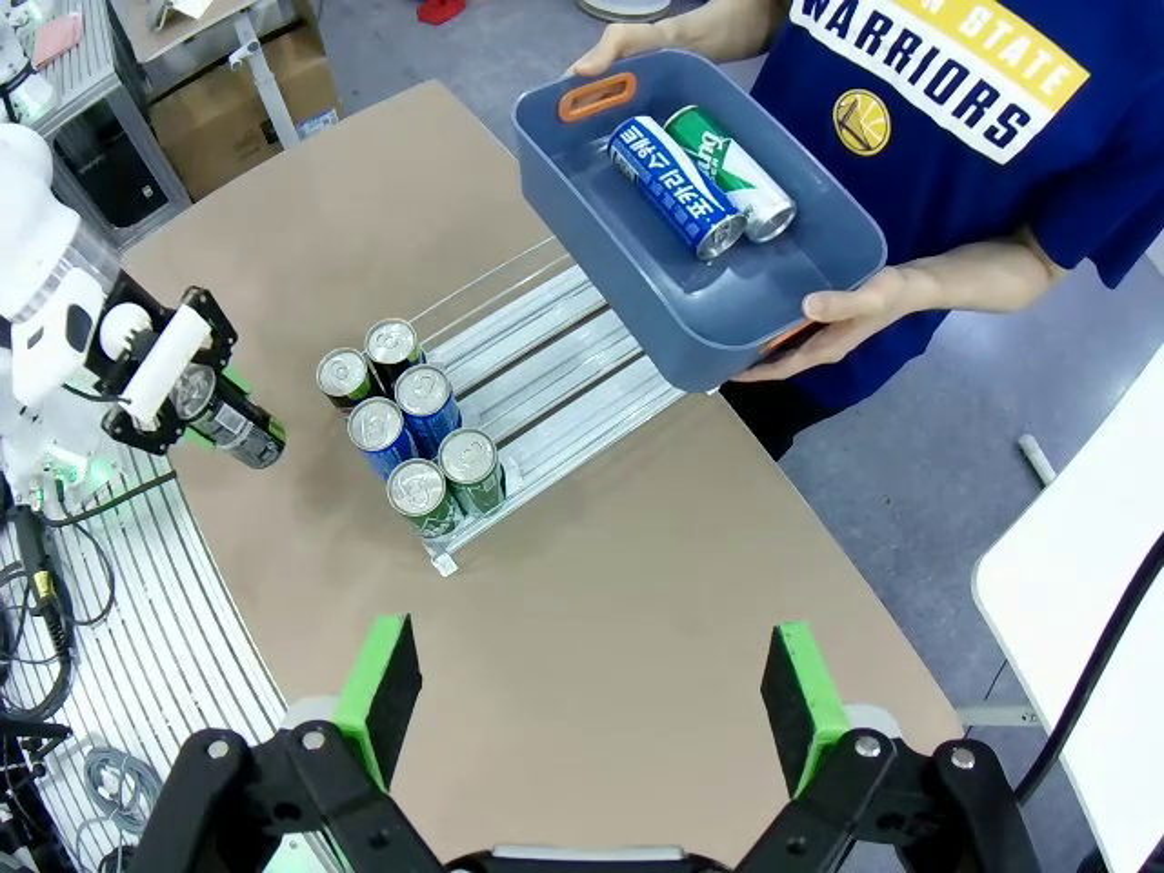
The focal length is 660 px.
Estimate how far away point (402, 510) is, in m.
0.550
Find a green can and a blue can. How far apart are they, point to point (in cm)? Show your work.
Green can: pixel (466, 455), depth ≈ 56.9 cm
Blue can: pixel (426, 399), depth ≈ 58.4 cm
Offset in the image plane ≈ 6.5 cm
Depth offset = 58.4 − 56.9 = 1.5 cm
Distance = √(offset in the image plane² + depth offset²) = √(6.5² + 1.5²) = 6.7 cm
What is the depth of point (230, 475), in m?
0.697
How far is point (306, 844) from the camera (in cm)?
66.2
